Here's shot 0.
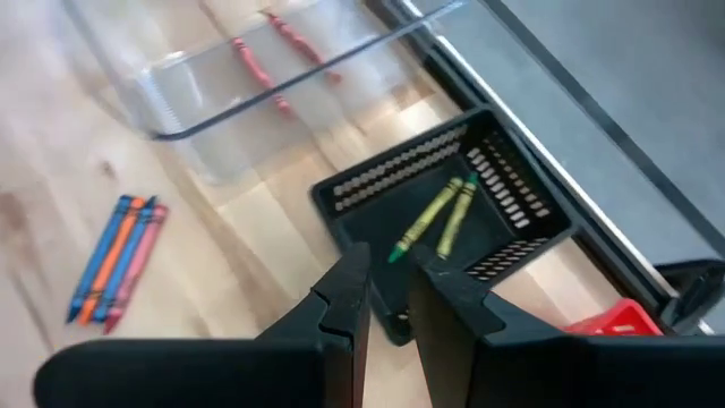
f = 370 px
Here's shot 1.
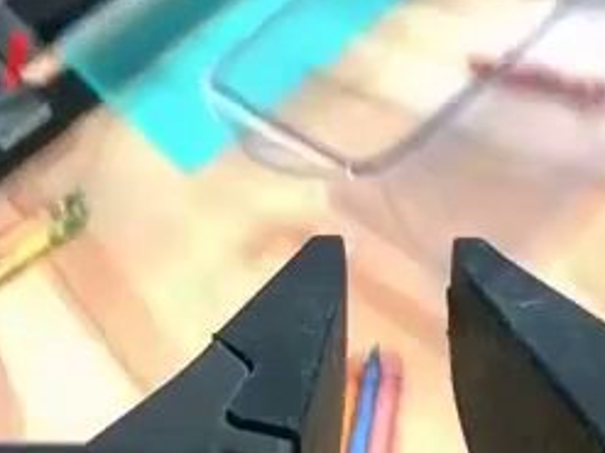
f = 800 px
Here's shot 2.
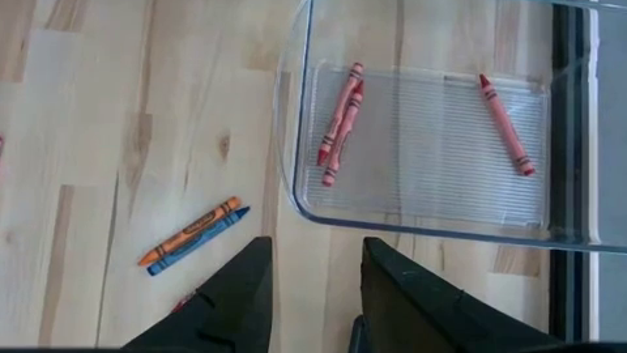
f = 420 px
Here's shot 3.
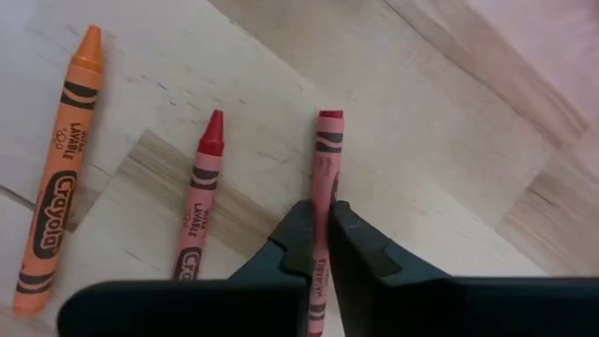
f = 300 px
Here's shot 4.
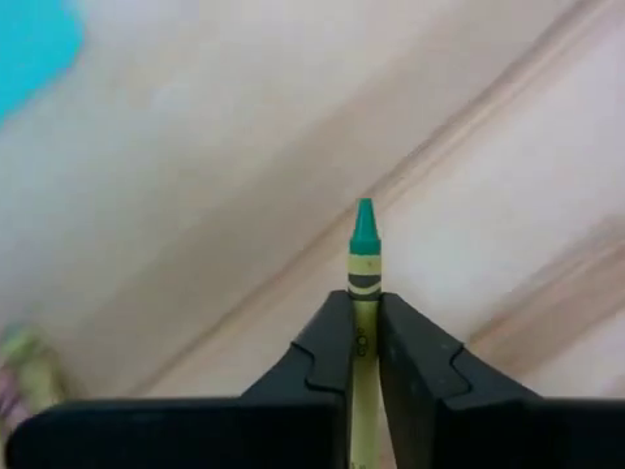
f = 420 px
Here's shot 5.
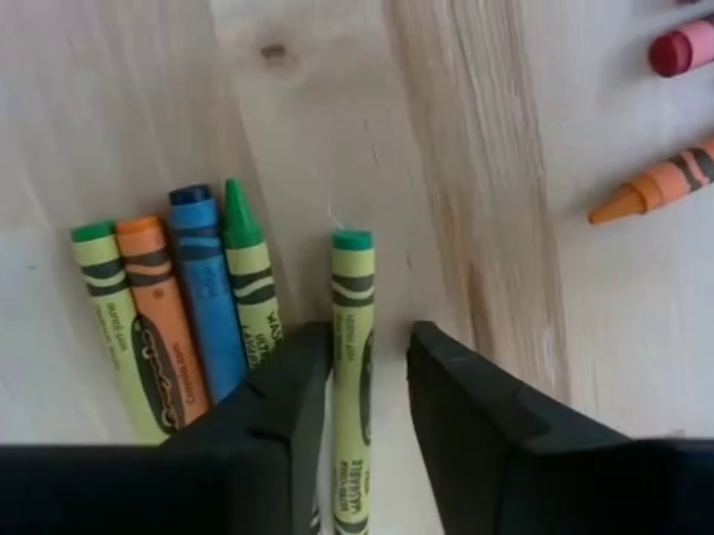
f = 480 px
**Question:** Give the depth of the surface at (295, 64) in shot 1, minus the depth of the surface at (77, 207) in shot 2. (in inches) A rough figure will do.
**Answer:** 8 inches

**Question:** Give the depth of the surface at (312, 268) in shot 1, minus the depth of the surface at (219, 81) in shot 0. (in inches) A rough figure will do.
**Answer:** -9 inches

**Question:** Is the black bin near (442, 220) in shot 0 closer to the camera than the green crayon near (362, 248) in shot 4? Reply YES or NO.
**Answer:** NO

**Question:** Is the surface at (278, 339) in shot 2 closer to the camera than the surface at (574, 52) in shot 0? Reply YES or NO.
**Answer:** YES

